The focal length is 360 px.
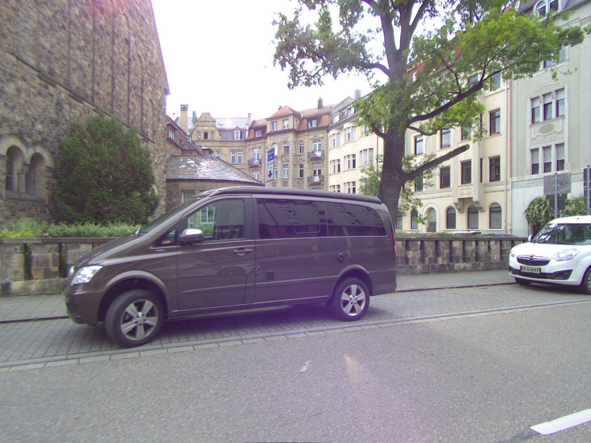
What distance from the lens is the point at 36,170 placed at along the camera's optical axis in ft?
43.0

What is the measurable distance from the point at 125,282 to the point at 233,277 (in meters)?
1.37

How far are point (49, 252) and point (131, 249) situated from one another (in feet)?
13.7

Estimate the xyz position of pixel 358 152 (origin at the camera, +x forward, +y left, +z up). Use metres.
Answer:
(46.16, -7.86, 8.34)

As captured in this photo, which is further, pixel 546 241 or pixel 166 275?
pixel 546 241

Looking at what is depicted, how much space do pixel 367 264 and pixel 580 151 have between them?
25.5m

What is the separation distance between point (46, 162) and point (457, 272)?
1473cm

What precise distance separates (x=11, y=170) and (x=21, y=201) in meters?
1.08

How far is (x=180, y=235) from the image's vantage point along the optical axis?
457 cm

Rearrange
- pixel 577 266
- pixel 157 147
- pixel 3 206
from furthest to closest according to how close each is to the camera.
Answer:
pixel 157 147 > pixel 3 206 > pixel 577 266

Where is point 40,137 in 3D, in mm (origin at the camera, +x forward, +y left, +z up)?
(12948, 9188, 2898)

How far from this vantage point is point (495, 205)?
97.6 ft

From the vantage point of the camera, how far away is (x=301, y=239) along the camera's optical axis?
209 inches

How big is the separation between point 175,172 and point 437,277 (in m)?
23.6

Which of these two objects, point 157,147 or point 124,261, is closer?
point 124,261

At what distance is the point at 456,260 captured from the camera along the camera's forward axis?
12.1 metres

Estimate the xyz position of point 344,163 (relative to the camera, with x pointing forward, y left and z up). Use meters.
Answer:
(48.73, -6.45, 7.46)

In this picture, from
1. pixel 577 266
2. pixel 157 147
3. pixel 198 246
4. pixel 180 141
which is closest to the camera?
pixel 198 246

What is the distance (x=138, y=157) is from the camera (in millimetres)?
14657

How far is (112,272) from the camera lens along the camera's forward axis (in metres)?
4.22

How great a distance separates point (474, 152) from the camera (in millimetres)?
30410

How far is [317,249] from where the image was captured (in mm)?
5405

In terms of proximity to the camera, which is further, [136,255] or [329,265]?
[329,265]
